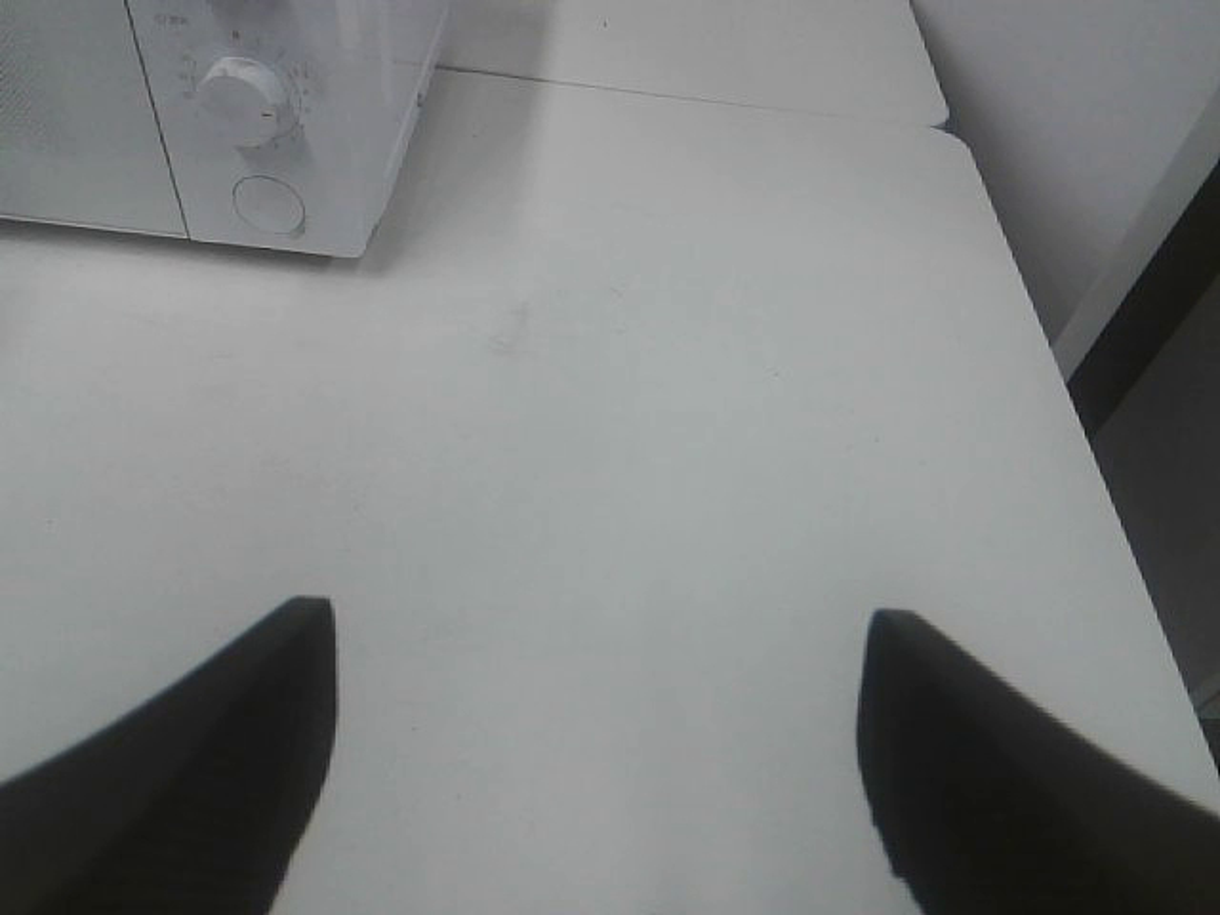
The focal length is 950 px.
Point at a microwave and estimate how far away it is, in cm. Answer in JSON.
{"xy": [235, 122], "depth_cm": 44.1}
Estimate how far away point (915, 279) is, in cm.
57.5
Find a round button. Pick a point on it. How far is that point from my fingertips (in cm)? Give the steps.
Where the fingertips would meet: at (612, 670), depth ≈ 12.0 cm
Round button: at (269, 204), depth ≈ 49.2 cm
Ahead = object depth - fingertip depth = 49.2 - 12.0 = 37.2 cm
Right of the fingertips ≈ -17.5 cm
Down from the fingertips ≈ -14.3 cm
Straight-line distance = √(ahead² + right² + down²) = √(37.2² + (-17.5)² + (-14.3)²) = 43.5 cm
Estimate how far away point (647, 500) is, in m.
0.445
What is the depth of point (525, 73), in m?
0.689
